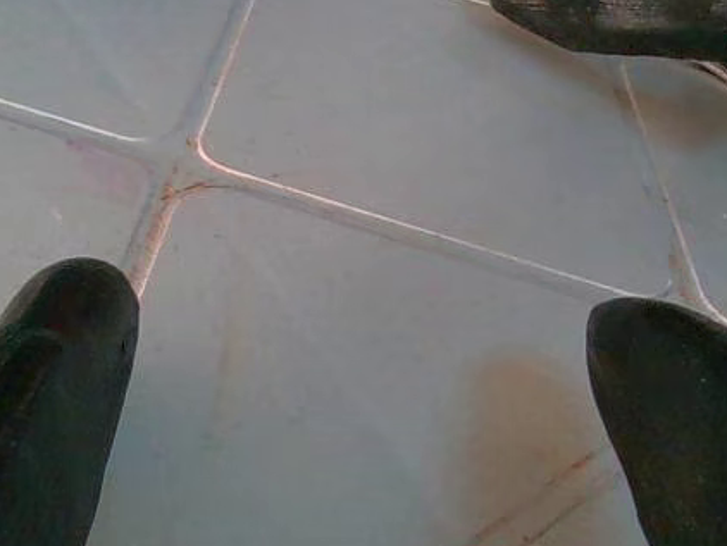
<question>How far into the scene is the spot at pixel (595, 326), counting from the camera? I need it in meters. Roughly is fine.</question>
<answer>0.10 meters</answer>
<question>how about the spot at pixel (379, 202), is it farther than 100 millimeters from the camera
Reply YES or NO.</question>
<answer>YES</answer>
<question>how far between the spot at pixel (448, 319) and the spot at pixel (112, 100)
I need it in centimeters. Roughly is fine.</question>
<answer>9 centimeters</answer>
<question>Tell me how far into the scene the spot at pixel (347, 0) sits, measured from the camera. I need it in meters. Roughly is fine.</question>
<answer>0.20 meters</answer>
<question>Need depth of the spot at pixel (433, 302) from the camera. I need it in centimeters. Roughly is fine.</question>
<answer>13 centimeters</answer>
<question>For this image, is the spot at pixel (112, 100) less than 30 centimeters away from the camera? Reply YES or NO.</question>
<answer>YES</answer>
